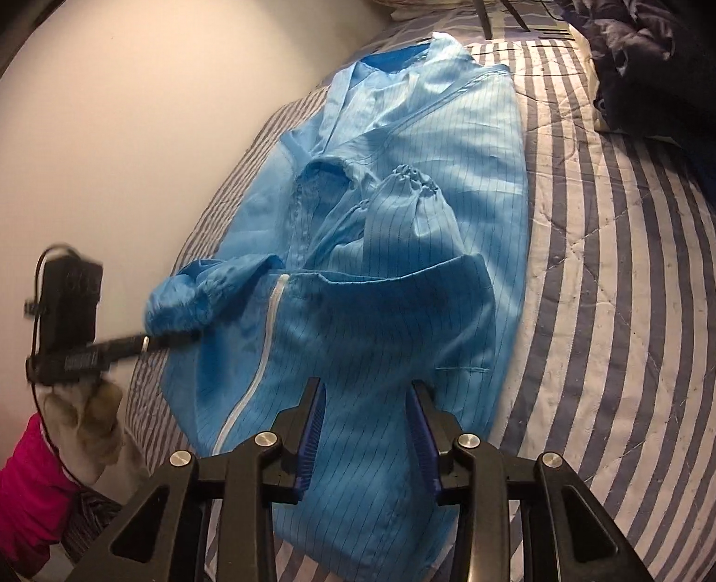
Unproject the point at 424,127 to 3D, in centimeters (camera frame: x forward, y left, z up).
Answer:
(19.7, -5.2, 12.8)

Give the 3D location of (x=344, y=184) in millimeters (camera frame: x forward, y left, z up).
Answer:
(213, 10, 82)

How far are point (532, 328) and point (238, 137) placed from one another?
64.6 centimetres

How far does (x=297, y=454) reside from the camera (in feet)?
0.231

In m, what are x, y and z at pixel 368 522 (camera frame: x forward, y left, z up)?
(0.102, -0.005, -0.106)

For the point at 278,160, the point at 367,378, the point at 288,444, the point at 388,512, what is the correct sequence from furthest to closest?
the point at 278,160, the point at 367,378, the point at 388,512, the point at 288,444

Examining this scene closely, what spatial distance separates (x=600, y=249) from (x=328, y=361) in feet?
0.551

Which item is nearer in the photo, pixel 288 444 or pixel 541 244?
pixel 288 444

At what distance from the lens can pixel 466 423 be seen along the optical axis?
101 millimetres

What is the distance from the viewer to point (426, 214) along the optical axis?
0.440 ft

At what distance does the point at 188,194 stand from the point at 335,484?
0.573m

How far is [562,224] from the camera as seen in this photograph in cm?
13.9

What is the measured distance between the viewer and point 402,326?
131 mm

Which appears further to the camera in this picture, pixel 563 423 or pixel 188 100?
pixel 188 100

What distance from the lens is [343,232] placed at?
18.1cm

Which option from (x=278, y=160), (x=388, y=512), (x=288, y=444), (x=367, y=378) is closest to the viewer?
(x=288, y=444)

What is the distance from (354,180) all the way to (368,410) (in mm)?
153

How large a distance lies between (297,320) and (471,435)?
0.398 feet

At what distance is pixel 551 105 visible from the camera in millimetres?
180

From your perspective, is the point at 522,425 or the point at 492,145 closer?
the point at 522,425

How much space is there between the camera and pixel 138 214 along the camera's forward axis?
418 millimetres

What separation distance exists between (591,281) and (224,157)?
2.103 feet

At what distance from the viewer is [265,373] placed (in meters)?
0.174
